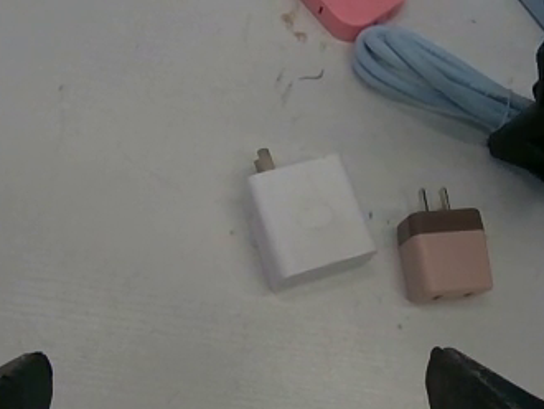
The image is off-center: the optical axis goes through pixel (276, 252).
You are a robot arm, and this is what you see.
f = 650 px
### Taking the camera as the origin, where is the small brown adapter? Express it as x, y, z in meters along x right, y down, z forward.
0.085, -0.002, 0.329

### Relative to the camera, what is the 3D location of the white plug? Give three values in meters along the axes x right, y down, z forward.
0.015, -0.015, 0.317

